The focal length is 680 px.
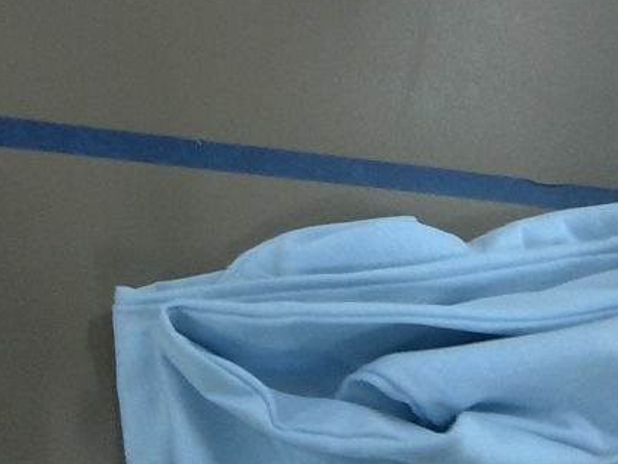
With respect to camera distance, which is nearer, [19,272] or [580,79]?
[19,272]

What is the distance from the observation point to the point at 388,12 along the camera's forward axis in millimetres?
249

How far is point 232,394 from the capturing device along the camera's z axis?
19.2 cm

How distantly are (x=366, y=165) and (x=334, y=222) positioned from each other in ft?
0.079

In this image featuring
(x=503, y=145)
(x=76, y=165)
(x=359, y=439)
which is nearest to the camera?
(x=359, y=439)

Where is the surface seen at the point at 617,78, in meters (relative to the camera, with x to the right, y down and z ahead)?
(0.122, -0.061, 0.267)

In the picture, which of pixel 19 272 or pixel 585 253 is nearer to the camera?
pixel 19 272

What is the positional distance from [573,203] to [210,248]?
5.25 inches

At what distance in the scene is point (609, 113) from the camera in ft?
0.860

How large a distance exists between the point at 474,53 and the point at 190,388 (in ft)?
0.522

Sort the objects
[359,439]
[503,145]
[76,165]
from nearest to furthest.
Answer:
[359,439], [76,165], [503,145]

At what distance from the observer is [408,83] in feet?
0.802

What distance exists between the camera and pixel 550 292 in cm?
22.1

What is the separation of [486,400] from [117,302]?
112 millimetres

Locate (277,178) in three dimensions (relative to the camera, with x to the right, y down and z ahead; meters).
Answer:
(-0.010, -0.018, 0.225)

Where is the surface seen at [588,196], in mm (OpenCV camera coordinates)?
(103, -13, 252)

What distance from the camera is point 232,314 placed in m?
0.196

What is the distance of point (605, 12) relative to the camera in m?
0.272

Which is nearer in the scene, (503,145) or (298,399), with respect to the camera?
(298,399)

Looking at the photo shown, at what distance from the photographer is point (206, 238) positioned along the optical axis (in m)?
0.217

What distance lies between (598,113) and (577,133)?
0.014 meters

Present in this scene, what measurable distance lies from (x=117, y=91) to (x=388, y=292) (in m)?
0.110

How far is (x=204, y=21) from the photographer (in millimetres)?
232
